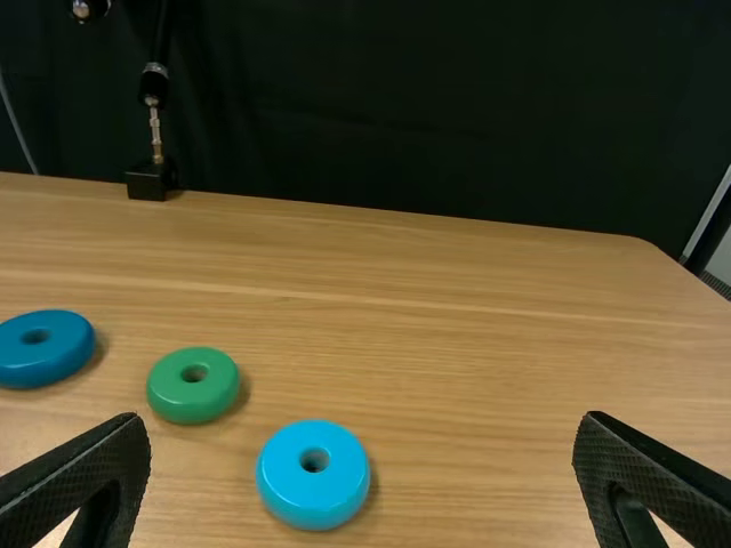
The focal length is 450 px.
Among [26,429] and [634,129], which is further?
[634,129]

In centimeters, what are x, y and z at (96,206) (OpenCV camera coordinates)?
(-31.3, -8.4, 52.7)

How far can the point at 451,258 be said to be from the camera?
0.519 m

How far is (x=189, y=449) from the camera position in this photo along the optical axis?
26.2 cm

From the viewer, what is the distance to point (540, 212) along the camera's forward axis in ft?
2.459

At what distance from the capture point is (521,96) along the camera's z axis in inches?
25.78

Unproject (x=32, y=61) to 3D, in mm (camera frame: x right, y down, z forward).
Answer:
(-451, -298, 607)

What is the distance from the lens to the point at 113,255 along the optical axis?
0.437m

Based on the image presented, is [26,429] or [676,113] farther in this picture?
[676,113]

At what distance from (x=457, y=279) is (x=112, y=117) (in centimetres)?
55.2

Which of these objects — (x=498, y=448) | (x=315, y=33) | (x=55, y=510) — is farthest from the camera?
(x=315, y=33)

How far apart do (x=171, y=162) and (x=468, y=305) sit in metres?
0.434

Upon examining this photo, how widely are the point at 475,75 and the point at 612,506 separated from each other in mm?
662

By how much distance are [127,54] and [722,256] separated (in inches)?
39.88

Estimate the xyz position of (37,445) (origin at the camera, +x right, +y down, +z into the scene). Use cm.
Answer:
(-18.4, 9.8, 25.1)

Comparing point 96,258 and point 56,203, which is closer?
point 96,258

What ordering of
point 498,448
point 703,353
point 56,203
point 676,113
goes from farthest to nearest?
1. point 676,113
2. point 56,203
3. point 703,353
4. point 498,448

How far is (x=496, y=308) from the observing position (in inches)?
17.20

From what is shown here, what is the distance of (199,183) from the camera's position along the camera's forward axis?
0.714 m

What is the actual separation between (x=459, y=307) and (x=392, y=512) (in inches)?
8.93

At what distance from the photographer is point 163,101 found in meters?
0.554

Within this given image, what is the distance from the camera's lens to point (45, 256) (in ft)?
1.380

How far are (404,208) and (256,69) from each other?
30.9 centimetres
